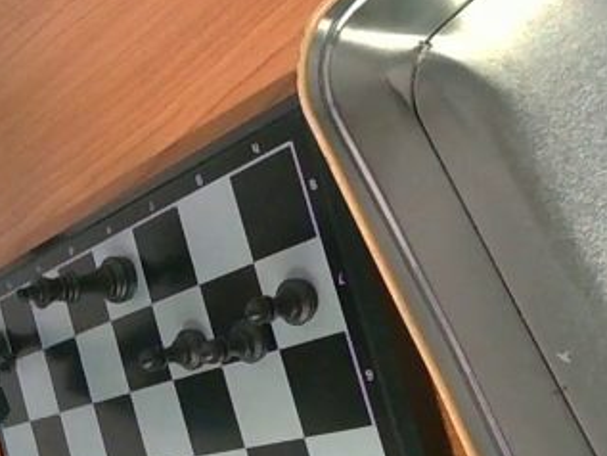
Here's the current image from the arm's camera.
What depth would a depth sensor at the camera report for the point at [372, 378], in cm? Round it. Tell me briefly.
Depth: 23 cm.

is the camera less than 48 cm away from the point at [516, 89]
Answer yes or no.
yes

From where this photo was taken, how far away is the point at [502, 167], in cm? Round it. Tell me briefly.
21 cm.

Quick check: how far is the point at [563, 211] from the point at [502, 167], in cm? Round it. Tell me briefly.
~2 cm

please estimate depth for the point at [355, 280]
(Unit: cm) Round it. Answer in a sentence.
I'd say 24 cm.

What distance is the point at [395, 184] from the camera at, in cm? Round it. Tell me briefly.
Maybe 20 cm.

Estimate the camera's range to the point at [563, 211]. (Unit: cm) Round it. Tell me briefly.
About 20 cm.

